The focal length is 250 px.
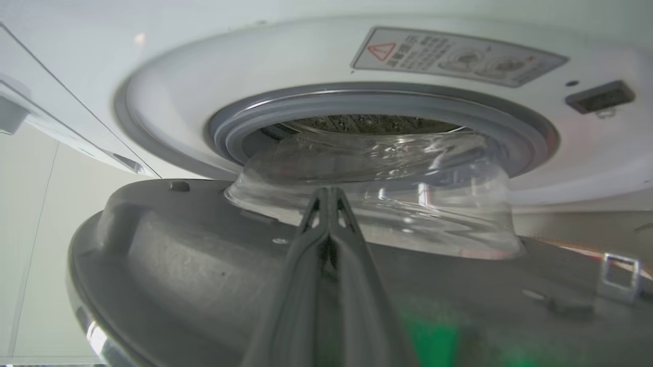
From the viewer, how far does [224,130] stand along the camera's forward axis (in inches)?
7.81

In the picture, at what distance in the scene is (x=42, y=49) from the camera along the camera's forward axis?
110 millimetres

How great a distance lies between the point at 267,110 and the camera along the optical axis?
163mm
